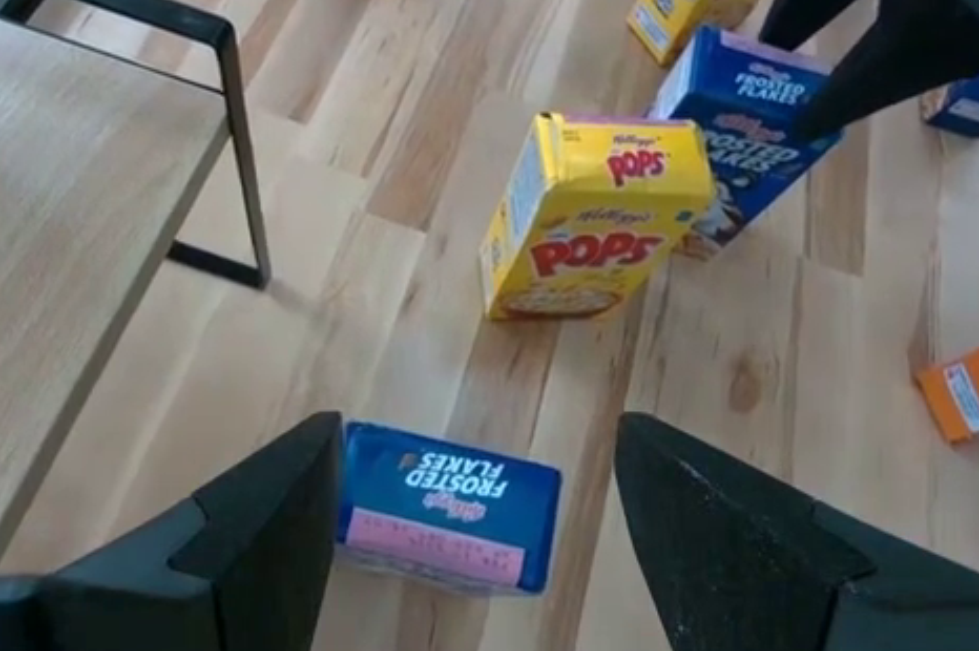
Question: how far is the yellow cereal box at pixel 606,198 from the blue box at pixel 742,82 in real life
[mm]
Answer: 93 mm

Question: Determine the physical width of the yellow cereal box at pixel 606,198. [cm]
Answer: 9.4 cm

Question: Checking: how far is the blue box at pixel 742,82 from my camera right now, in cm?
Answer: 30.2 cm

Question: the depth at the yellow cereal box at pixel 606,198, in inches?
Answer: 10.9 in

